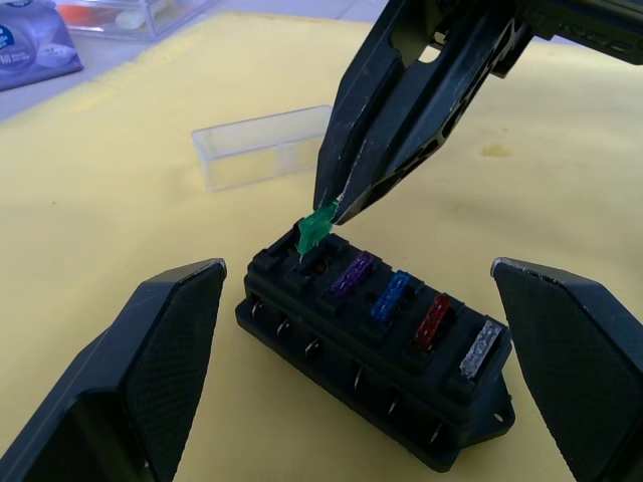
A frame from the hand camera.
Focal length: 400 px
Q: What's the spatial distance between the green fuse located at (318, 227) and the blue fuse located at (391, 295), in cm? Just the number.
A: 3.2
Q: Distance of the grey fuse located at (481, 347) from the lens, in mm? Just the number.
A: 117
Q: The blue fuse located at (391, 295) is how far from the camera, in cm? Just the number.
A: 12.9
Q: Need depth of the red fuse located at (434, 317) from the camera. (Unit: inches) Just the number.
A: 4.8
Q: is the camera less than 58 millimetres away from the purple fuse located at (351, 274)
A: No
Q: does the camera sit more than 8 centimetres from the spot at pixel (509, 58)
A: Yes
